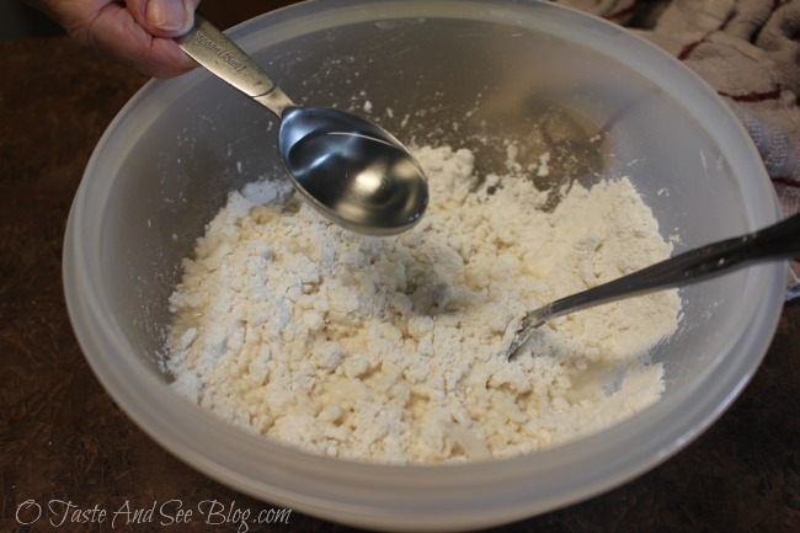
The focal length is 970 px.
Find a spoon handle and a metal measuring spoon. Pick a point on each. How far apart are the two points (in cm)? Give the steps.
Spoon handle: at (232, 64), depth ≈ 32.9 cm
Metal measuring spoon: at (324, 147), depth ≈ 34.8 cm
Difference in the image plane ≈ 3.9 cm
Depth difference = 34.8 - 32.9 = 1.9 cm
Total distance = √(difference in the image plane² + depth difference²) = √(3.9² + 1.9²) = 4.3 cm
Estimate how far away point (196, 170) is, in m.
0.371
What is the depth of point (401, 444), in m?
0.314
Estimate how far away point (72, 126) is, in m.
0.423
